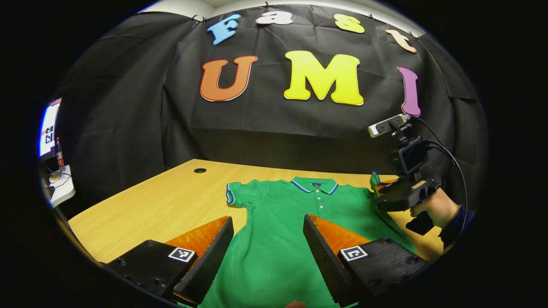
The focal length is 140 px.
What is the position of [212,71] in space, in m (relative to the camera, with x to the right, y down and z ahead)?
(-0.310, -0.502, 0.536)

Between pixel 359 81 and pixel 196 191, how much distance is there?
0.837 m

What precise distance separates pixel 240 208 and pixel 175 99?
724 millimetres

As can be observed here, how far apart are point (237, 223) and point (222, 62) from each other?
79.2 centimetres

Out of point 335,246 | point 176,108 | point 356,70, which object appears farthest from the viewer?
point 176,108

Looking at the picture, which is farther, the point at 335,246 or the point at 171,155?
the point at 171,155

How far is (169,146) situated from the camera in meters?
0.636

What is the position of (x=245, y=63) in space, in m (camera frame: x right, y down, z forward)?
(-0.129, -0.514, 0.511)

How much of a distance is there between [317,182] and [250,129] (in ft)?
1.197

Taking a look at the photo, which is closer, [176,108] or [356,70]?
[356,70]

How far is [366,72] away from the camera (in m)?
0.427

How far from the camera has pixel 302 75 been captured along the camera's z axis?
1.590 feet

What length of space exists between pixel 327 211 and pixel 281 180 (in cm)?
21.2

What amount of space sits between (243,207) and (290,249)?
17.2cm

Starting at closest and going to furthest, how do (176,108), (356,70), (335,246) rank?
(335,246) → (356,70) → (176,108)

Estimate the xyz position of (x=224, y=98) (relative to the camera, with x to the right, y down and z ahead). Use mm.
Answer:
(-228, -309, 564)

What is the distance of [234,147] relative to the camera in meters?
0.608

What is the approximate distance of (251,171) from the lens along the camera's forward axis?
55.8 cm

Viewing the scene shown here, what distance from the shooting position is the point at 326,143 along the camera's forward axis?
21.56 inches

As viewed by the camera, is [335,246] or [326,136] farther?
[326,136]

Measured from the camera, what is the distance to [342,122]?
511mm

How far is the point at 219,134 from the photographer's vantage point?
600 millimetres

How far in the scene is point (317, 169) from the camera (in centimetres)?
58.3
